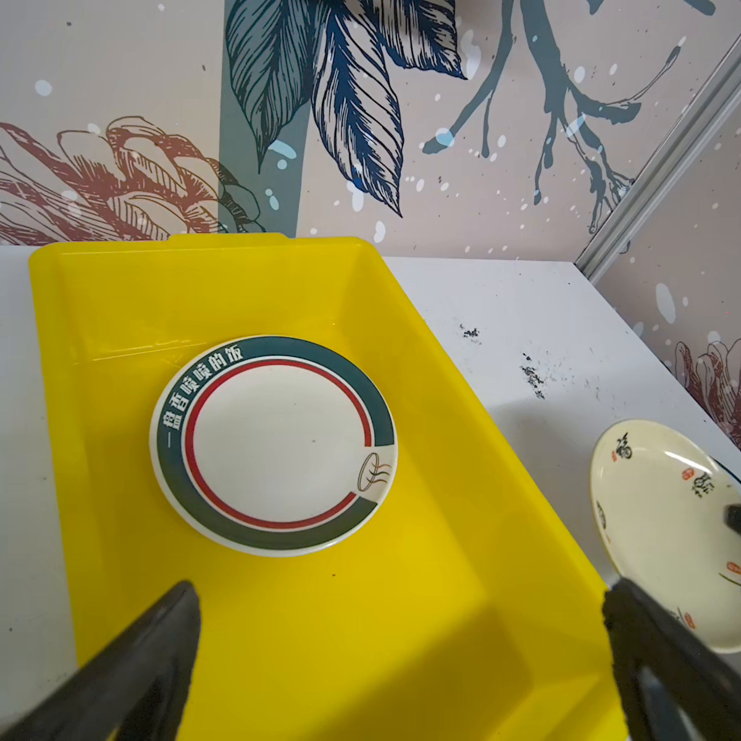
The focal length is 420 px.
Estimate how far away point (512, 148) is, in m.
0.555
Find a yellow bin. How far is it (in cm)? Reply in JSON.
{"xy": [425, 631], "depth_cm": 28.3}
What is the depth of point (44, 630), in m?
0.223
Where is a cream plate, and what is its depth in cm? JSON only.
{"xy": [664, 492], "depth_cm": 33.5}
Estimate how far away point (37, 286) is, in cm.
24.6
